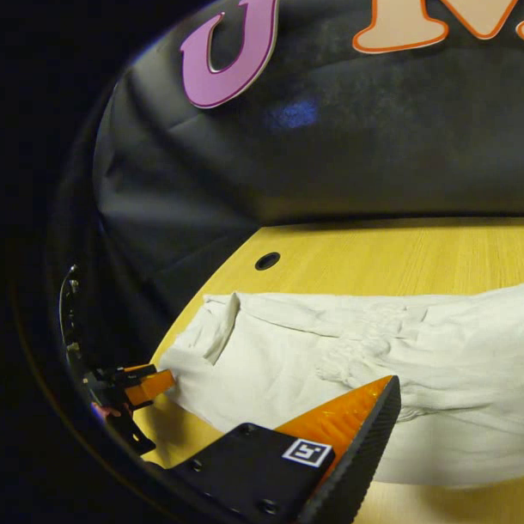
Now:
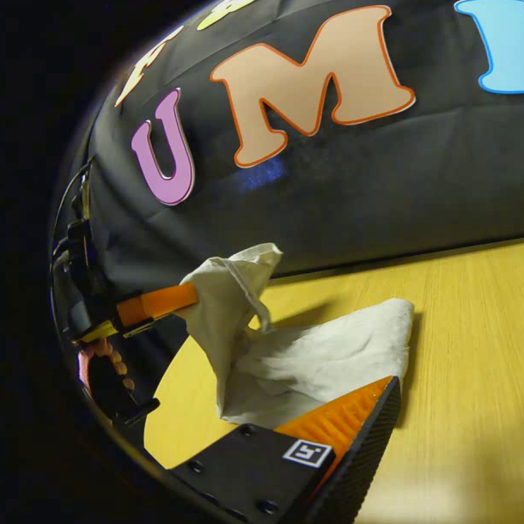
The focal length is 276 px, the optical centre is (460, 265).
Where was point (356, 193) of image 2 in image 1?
[519, 125]
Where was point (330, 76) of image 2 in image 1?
out of view
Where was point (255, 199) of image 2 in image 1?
[358, 102]
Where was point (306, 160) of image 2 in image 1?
[461, 66]
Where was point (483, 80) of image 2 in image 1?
out of view
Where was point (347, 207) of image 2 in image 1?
[500, 139]
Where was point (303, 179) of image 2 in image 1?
[450, 89]
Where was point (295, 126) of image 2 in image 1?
[465, 23]
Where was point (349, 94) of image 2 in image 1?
out of view
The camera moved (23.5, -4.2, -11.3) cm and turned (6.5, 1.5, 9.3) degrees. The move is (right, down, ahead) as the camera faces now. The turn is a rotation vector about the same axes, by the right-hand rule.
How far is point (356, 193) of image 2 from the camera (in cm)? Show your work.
Same point in image 1: (519, 125)
Lens distortion: too large to triangulate
Depth by eye ≈ 47.6 cm
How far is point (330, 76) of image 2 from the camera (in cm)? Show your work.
Same point in image 1: out of view, so can't triangulate
Depth by eye ≈ 32.6 cm
